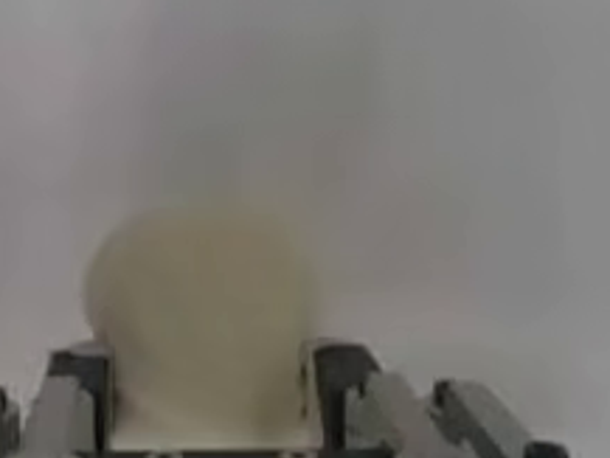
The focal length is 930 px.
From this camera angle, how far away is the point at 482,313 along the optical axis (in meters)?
0.279

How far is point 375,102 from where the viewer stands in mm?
262

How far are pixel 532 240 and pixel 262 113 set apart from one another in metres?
0.087

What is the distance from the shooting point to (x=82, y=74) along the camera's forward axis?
0.238m

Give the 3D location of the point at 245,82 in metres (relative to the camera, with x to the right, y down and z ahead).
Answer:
(-0.017, -0.040, 0.251)

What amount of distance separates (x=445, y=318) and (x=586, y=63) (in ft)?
0.272

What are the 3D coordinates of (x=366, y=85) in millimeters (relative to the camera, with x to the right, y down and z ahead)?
(16, -40, 261)

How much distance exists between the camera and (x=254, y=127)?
254 millimetres

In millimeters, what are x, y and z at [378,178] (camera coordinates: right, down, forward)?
(19, -15, 265)

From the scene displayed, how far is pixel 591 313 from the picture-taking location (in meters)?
0.287

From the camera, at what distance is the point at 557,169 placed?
0.278m

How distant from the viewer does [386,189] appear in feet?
0.875

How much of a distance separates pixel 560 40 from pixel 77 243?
147 mm

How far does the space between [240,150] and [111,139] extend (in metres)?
0.036

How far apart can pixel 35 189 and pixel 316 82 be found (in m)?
0.082

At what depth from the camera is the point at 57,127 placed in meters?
0.238

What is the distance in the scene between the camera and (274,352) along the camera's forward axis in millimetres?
239

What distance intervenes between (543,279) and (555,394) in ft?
0.113
